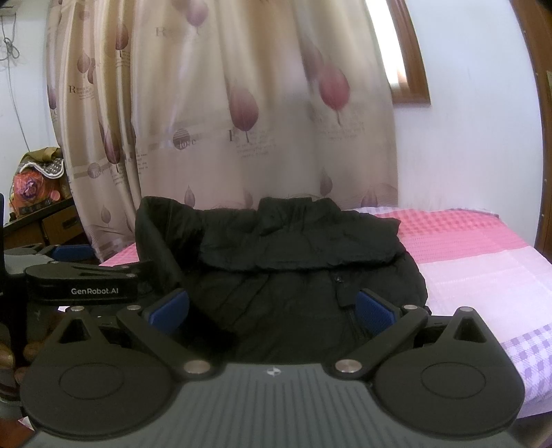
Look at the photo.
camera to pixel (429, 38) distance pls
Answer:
50.6 cm or so.
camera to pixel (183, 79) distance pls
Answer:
It's about 73.9 cm away.
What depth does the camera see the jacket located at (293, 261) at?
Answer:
It's roughly 46.3 cm from the lens.
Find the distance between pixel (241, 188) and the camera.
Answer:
It's 82.8 cm away.
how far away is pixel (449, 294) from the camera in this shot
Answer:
It's 33.7 cm away.
